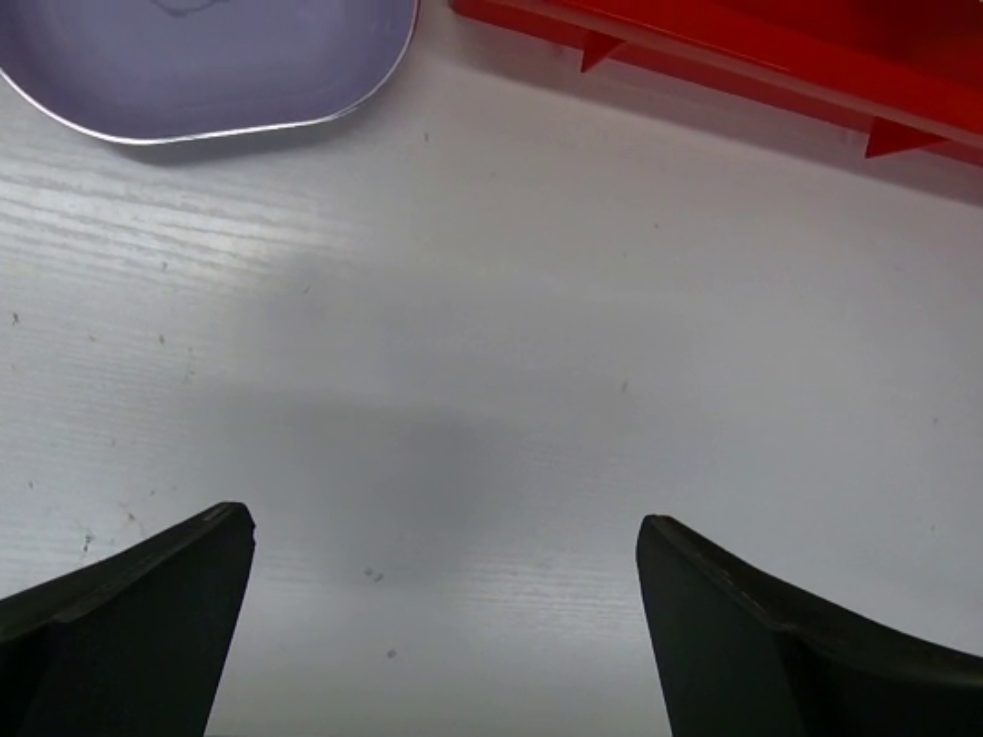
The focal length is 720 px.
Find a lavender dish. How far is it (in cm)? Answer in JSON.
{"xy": [128, 71], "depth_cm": 25.4}
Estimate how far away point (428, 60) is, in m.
0.279
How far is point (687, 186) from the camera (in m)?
0.316
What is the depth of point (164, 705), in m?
0.110
